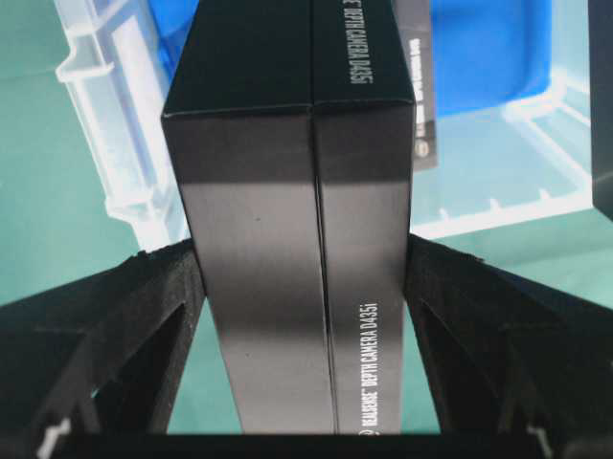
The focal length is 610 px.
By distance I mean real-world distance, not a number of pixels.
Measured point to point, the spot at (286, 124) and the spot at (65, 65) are 21.4 cm apart.
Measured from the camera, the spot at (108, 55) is 30.2 cm away.
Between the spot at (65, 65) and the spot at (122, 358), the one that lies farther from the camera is the spot at (65, 65).
